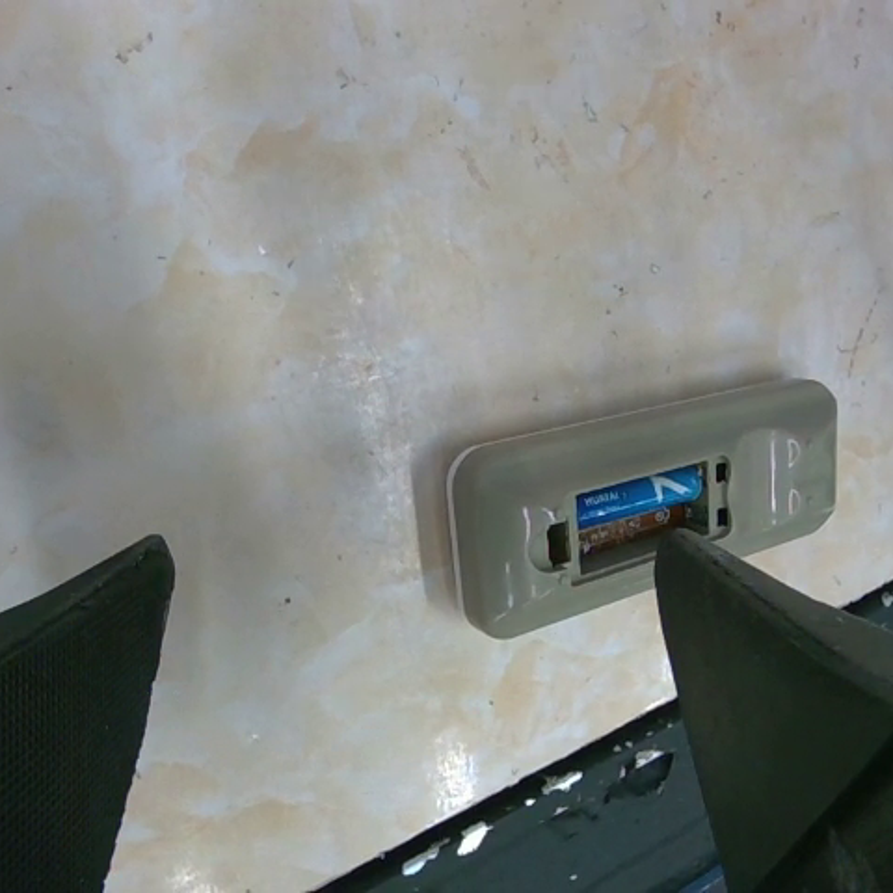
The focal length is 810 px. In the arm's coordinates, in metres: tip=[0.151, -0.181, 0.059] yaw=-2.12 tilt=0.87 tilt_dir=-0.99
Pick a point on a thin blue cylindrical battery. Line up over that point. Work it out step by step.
Thin blue cylindrical battery: at (670, 488)
Where the gripper would land: (326, 508)
Offset right in the picture ~ 0.089 m
Offset up in the picture ~ 0.002 m
Picture right, in the arm's axes = (cos(yaw), sin(yaw)) = (cos(-2.12), sin(-2.12)) = (-0.522, -0.853)
Picture up, in the arm's axes = (-sin(yaw), cos(yaw)) = (0.853, -0.522)
Move = offset right * picture right + offset up * picture up = 0.089 * (-0.522, -0.853) + 0.002 * (0.853, -0.522) = (-0.045, -0.077) m
Target = tip + move = (0.151, -0.181) + (-0.045, -0.077) = (0.106, -0.258) m
Length of the move = sqrt((-0.045)**2 + (-0.077)**2) = 0.089 m
Lined up to begin with (within 0.02 m)? 0.089 >= 0.02, so no
